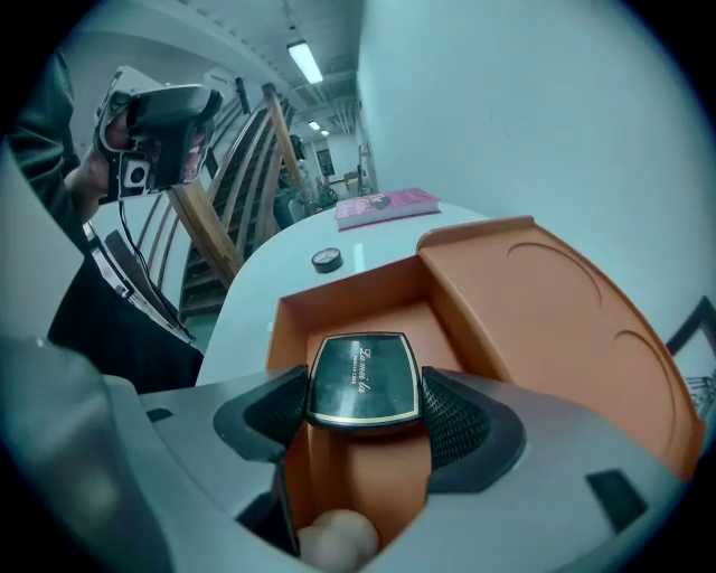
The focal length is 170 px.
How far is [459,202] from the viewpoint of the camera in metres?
0.470

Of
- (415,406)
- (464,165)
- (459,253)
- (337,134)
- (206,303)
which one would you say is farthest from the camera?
(337,134)

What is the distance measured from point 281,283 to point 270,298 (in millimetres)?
33

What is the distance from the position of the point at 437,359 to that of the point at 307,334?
12.7cm

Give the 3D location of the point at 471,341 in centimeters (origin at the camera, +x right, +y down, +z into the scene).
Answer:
(6.6, 3.2, 8.5)

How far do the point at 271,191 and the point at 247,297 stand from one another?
2.020 m

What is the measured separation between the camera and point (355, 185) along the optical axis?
12.495 feet

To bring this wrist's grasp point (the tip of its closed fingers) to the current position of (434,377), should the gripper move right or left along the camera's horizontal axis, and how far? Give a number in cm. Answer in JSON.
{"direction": "right", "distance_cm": 4.5}

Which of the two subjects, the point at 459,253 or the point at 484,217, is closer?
the point at 459,253

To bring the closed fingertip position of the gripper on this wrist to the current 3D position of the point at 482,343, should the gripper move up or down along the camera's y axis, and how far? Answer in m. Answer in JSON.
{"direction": "up", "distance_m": 0.025}

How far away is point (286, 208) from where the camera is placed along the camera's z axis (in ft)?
6.192

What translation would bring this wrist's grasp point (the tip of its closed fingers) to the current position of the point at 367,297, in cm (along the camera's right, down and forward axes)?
(1.5, -4.3, 5.4)

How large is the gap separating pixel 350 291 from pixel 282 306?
0.062 meters

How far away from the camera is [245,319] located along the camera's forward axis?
0.217 m

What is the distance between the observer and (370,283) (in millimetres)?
150

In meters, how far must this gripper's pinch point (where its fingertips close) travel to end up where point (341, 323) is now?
0.067

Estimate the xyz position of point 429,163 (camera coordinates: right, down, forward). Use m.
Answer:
(0.301, -0.525, 0.603)

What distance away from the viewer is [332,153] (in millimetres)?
3409

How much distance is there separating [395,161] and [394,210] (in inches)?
43.50

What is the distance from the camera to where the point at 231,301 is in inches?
10.27

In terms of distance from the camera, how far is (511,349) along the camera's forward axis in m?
0.061

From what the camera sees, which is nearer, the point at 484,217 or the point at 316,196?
the point at 484,217

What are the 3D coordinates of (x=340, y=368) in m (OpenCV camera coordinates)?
(-0.010, 0.047, 0.091)

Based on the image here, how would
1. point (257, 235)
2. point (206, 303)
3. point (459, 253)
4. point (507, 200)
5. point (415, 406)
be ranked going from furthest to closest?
1. point (257, 235)
2. point (206, 303)
3. point (507, 200)
4. point (459, 253)
5. point (415, 406)

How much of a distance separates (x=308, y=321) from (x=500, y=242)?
0.633 ft

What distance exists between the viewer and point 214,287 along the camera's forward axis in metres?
1.067

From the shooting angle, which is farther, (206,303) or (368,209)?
(206,303)
